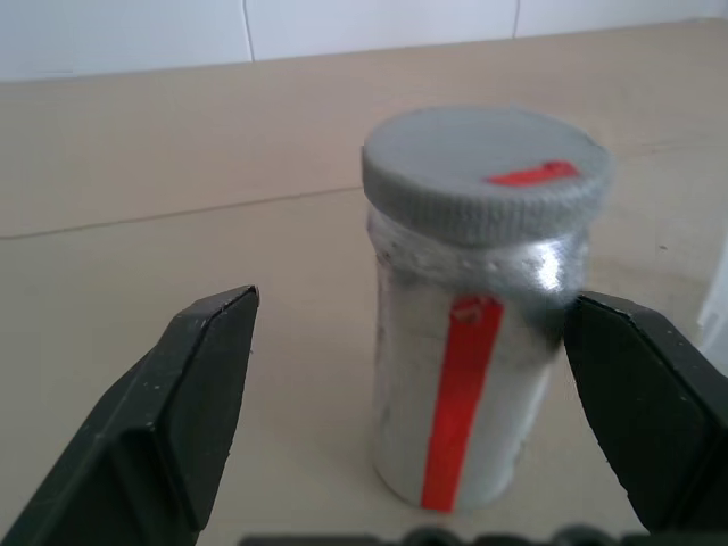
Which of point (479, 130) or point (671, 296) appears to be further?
point (671, 296)

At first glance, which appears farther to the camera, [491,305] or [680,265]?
[680,265]

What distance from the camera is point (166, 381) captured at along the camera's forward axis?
0.204 ft

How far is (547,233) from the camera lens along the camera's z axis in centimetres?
7.7

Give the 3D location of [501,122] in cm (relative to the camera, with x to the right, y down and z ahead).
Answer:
(2.9, -3.2, 9.4)

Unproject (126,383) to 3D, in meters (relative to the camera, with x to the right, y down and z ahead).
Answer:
(-0.034, 0.015, 0.062)

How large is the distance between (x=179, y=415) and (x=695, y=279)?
260 millimetres

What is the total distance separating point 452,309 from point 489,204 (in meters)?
0.024

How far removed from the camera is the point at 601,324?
0.081 metres

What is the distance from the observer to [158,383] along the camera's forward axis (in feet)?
0.203

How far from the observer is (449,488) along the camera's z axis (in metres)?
0.126

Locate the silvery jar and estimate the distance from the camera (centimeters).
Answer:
[472, 375], 9.8 centimeters

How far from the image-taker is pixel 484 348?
0.093 m

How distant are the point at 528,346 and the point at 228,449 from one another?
0.063 meters

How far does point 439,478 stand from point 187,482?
0.265ft

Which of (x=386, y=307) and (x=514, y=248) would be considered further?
(x=386, y=307)

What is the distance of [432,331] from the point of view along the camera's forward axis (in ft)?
0.305

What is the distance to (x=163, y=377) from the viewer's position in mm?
63
